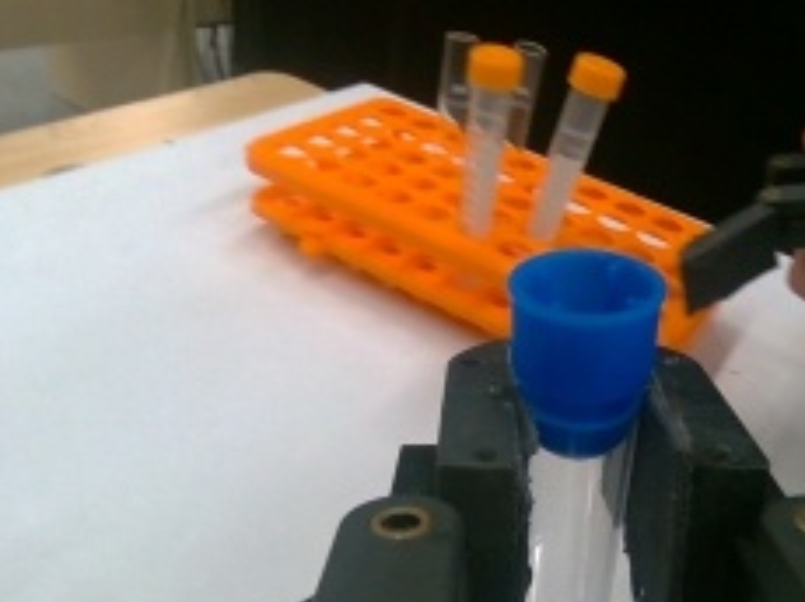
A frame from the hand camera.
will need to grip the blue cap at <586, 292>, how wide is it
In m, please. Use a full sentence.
The real width of the blue cap at <586, 292> is roughly 0.017 m.

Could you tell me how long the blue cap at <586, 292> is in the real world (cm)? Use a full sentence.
Physically, the blue cap at <586, 292> is about 2.7 cm in length.

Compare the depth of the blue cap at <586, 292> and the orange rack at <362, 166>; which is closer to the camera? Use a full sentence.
Between the blue cap at <586, 292> and the orange rack at <362, 166>, the one more in the foreground is the blue cap.

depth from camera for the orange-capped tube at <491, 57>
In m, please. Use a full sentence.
Relative to the camera, the orange-capped tube at <491, 57> sits at a depth of 0.298 m.

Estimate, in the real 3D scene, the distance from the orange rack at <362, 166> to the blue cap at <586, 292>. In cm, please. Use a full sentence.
The Euclidean distance from the orange rack at <362, 166> to the blue cap at <586, 292> measures 32.0 cm.

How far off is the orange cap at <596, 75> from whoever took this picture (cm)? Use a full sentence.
The orange cap at <596, 75> lies at roughly 31.1 cm from the camera.

